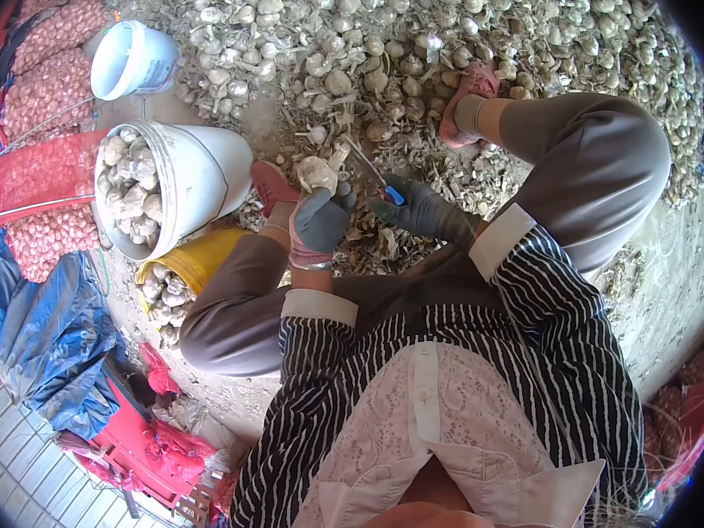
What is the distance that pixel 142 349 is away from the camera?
48.41 inches

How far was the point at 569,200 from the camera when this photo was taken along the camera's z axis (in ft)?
0.80

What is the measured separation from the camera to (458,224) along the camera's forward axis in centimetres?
33.0

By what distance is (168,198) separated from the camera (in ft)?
1.26

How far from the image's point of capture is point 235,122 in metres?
0.64

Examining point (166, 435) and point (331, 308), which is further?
point (166, 435)

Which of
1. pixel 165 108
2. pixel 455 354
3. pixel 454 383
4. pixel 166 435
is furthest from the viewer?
pixel 166 435

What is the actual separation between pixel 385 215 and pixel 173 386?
169.3cm

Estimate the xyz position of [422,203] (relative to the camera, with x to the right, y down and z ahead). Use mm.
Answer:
(96, -81, 349)

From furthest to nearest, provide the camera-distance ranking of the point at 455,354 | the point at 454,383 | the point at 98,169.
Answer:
the point at 98,169, the point at 455,354, the point at 454,383

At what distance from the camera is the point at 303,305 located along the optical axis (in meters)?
0.39

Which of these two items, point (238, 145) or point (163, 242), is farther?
point (238, 145)

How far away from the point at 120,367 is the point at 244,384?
58.27 inches

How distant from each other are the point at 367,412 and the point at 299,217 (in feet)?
0.86

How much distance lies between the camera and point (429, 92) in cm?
51.4

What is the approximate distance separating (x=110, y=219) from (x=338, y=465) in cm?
68.5

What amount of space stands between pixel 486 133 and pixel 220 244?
2.168 feet

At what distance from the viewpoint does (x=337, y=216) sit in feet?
1.35

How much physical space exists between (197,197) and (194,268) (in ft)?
0.50

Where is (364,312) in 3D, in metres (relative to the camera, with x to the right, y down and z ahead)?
(0.021, 0.082, 0.449)

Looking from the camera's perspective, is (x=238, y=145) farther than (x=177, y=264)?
Yes

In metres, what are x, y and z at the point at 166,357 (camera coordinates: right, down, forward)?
(-1.070, 0.553, 1.235)

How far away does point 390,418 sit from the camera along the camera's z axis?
21.8 centimetres
